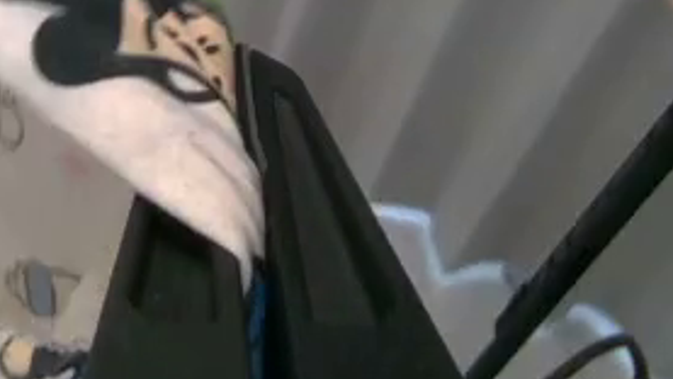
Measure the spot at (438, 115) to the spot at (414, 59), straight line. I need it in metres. 0.117 metres
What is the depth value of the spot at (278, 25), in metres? 1.445 metres
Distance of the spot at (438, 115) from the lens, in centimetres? 144.2 centimetres
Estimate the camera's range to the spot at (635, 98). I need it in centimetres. 127.1 centimetres
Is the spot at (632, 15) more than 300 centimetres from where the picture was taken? Nope
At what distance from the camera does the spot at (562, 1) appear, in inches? 48.6 inches
